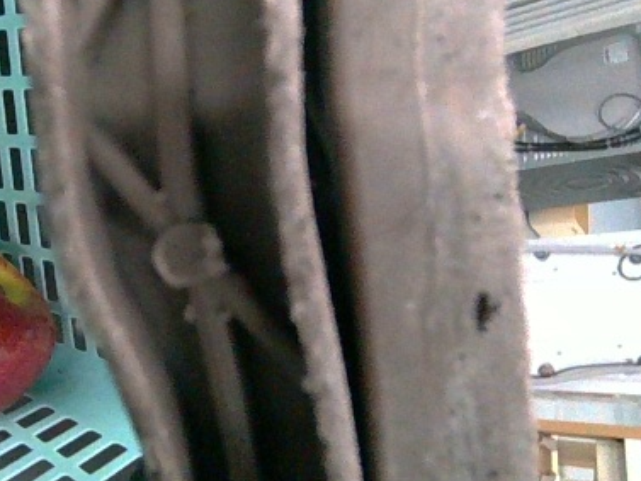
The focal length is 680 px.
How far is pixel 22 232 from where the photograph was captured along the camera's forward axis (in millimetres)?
304

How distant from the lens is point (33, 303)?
0.286m

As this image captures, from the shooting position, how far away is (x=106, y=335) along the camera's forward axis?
0.076 metres

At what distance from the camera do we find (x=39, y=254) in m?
0.300

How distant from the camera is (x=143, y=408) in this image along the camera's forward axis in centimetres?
7.7

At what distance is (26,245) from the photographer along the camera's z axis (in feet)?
1.000

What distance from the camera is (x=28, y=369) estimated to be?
27.7 centimetres

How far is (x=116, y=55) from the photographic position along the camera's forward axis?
74mm

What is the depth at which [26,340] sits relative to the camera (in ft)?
0.904
